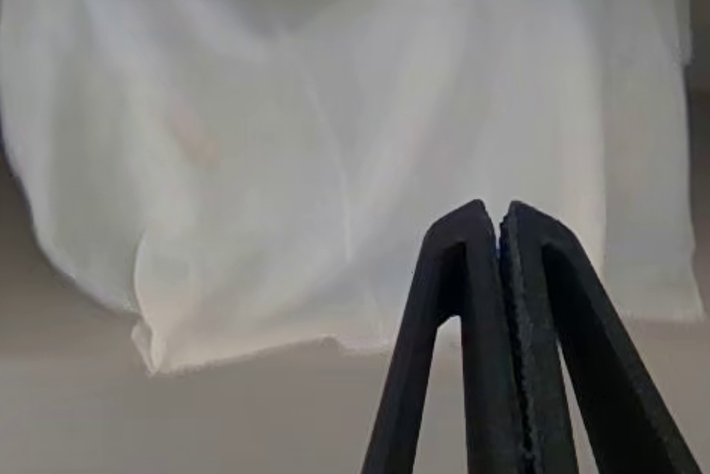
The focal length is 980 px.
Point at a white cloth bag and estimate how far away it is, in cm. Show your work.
Position in the image: (269, 101)
Opposite edges: (13, 165), (684, 132)
Size in pixels = sqrt((684 - 13)**2 + (165 - 132)**2) = 672 px
Actual size ~ 53.3 cm
Distance from the camera = focal length * actual size / size in pixels = 980 * 53.3 / 672 = 77.7 cm
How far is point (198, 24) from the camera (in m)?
0.688
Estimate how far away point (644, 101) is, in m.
0.738
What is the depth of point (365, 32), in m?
0.683
